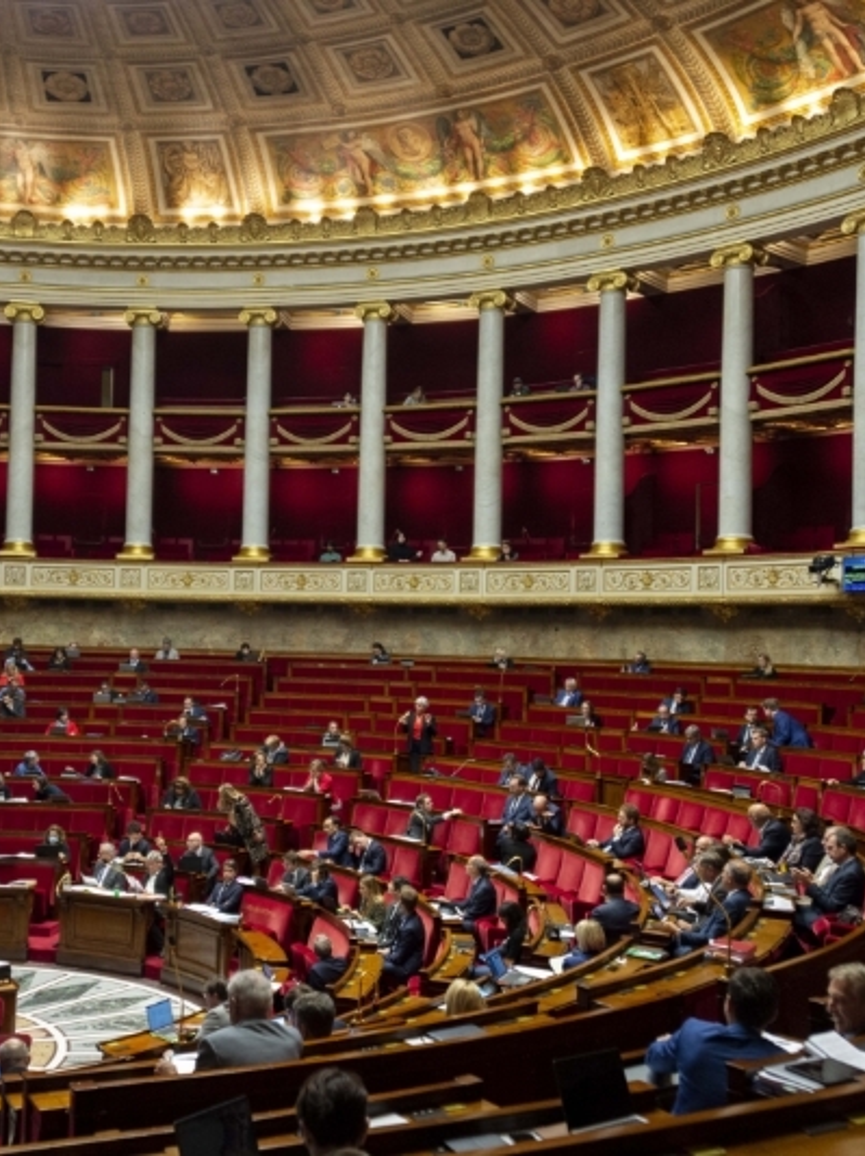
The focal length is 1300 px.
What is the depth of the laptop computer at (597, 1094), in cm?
390.4
